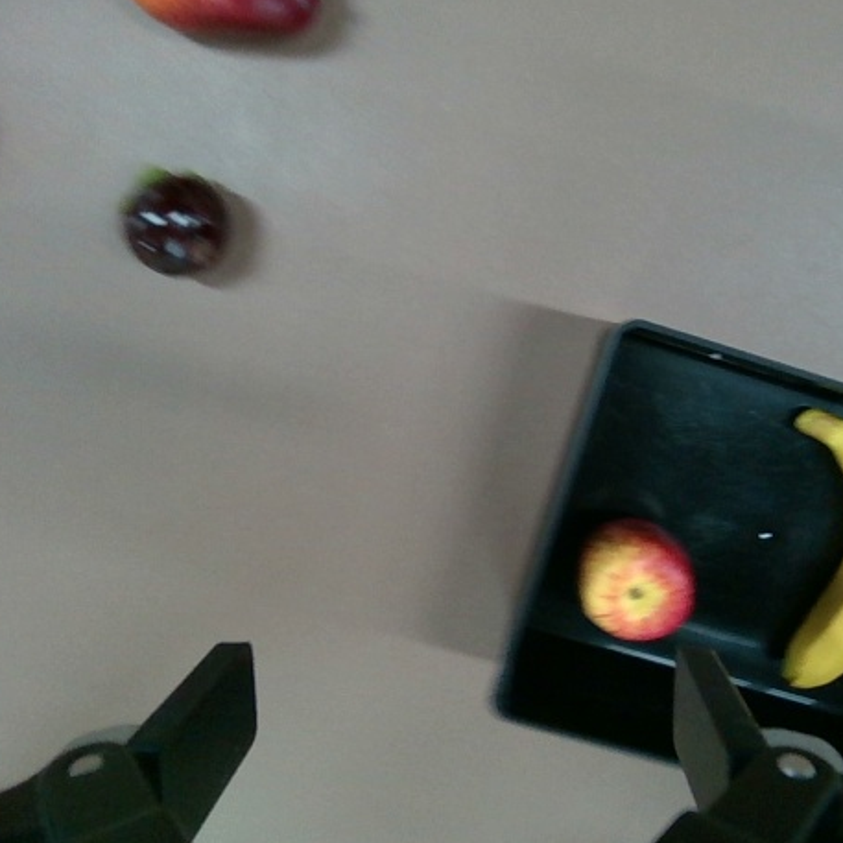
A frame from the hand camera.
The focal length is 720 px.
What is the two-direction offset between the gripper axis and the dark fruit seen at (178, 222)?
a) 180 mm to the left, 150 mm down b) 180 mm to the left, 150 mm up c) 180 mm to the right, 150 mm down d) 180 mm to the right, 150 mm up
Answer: b
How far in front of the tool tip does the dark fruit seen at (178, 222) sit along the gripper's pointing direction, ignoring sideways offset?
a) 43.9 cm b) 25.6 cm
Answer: b
